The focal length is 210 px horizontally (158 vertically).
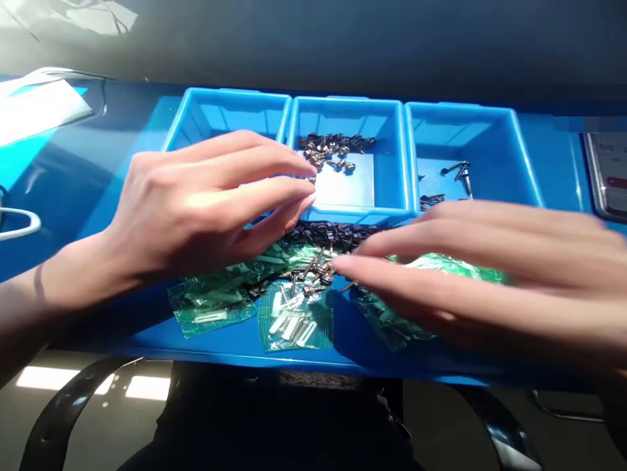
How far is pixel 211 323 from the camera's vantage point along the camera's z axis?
0.517ft

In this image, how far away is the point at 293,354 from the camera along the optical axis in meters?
0.161

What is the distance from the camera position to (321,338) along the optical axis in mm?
167

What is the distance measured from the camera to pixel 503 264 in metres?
0.079

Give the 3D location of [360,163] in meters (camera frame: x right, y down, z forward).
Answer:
(0.048, -0.101, 0.222)

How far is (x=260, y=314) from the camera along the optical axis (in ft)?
0.540

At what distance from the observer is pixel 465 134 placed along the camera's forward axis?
230 mm

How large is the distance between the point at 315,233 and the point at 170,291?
0.137 meters

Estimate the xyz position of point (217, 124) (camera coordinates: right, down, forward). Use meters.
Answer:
(-0.104, -0.160, 0.210)

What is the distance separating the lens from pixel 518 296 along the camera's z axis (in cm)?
7.3

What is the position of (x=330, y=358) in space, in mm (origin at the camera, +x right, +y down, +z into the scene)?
(12, 126, 164)

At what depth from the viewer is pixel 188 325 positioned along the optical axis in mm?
155

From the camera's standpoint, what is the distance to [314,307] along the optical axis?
0.173 metres
